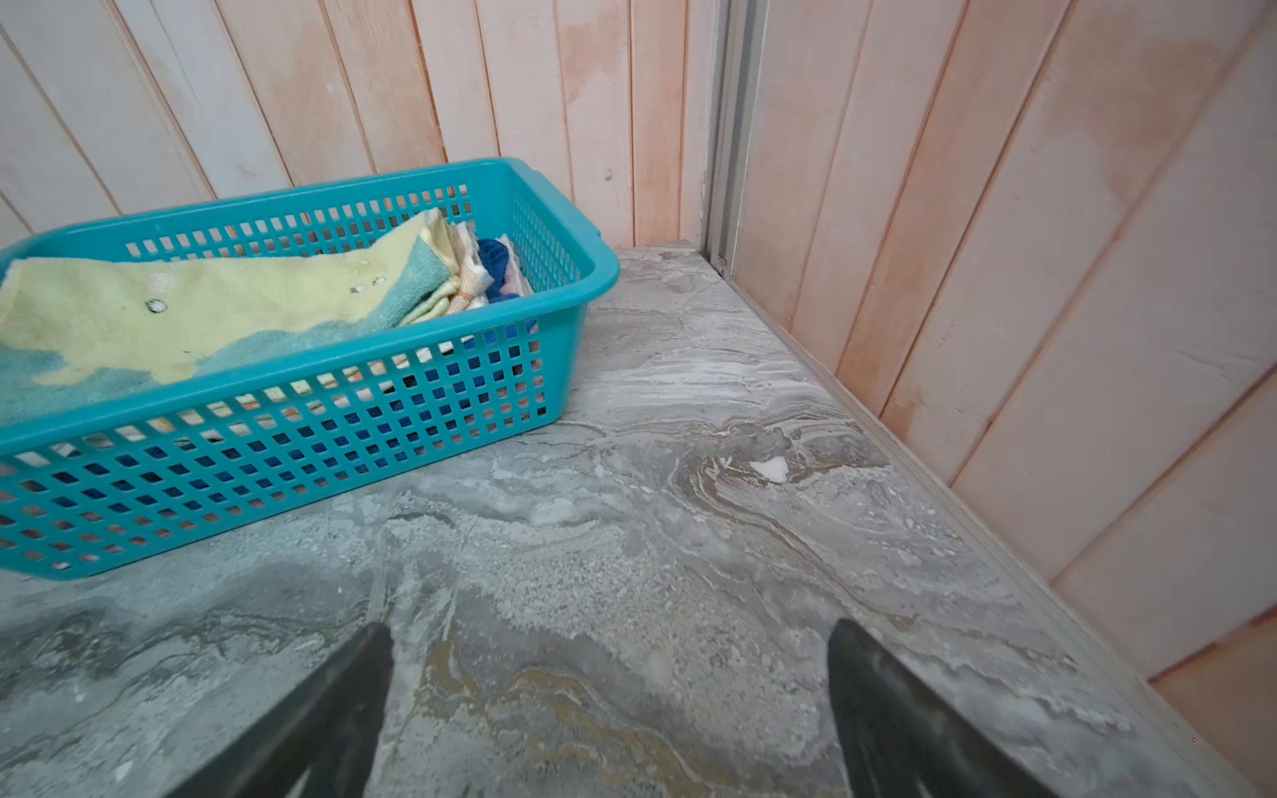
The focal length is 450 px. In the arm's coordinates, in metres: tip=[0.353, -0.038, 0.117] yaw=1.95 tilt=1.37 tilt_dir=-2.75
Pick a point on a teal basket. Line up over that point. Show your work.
Teal basket: pixel (277, 427)
Spot straight below the gripper: (625, 792)
Error right in the image ≈ -0.156 m
Error up in the image ≈ 0.115 m
Image right, in the arm's axes = (cos(yaw), sin(yaw)) = (cos(1.95), sin(1.95)) = (-0.370, 0.929)
Image up, in the arm's axes = (-sin(yaw), cos(yaw)) = (-0.929, -0.370)
Move = error right × image right + error up × image up = -0.156 × (-0.370, 0.929) + 0.115 × (-0.929, -0.370) = (-0.049, -0.187) m
New position = tip + move = (0.353, -0.038) + (-0.049, -0.187) = (0.304, -0.225) m
Distance to move = √((-0.049)² + (-0.187)²) = 0.193 m
Already lined up (within 0.02 m)? 0.193 ≥ 0.02, so no
